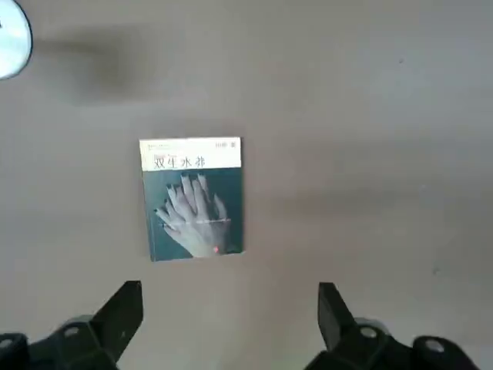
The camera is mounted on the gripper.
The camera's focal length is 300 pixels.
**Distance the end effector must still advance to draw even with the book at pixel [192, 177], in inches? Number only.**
13.9

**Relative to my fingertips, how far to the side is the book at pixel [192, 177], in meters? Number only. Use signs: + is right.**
-0.091

